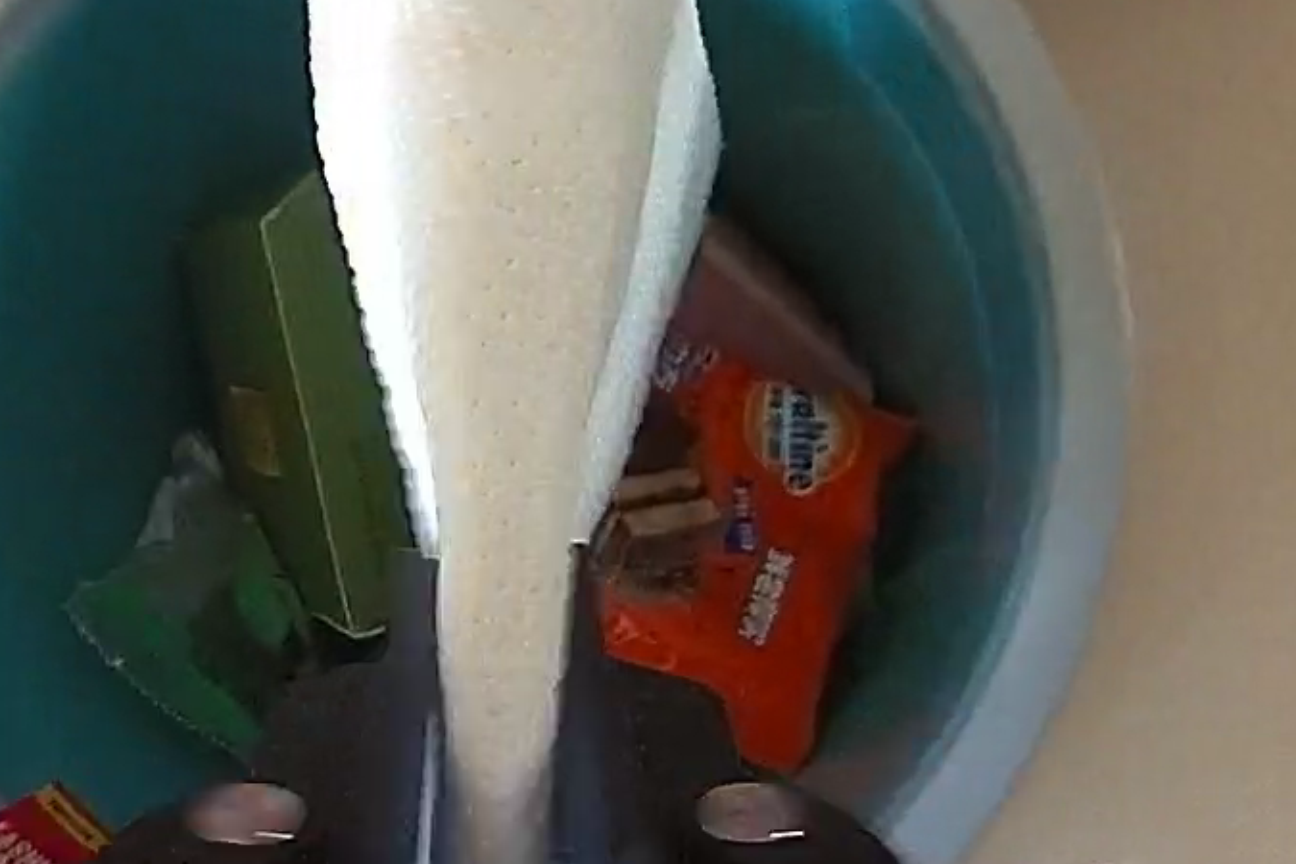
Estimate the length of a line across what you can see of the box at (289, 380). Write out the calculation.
Physical size ~ 9.7 cm
Endpoints: (247, 214), (353, 635)
Size in pixels = sqrt((353 - 247)**2 + (635 - 214)**2) = 434 px
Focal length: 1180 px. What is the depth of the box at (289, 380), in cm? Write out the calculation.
Depth = focal length * physical size / size in pixels = 1180 * 9.7 / 434 = 26.4 cm
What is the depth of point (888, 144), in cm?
22.2
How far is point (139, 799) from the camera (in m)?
0.216
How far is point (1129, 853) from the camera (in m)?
0.472
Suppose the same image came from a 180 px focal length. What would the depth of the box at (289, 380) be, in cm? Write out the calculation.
Depth = focal length * physical size / size in pixels = 180 * 9.7 / 434 = 4.0 cm
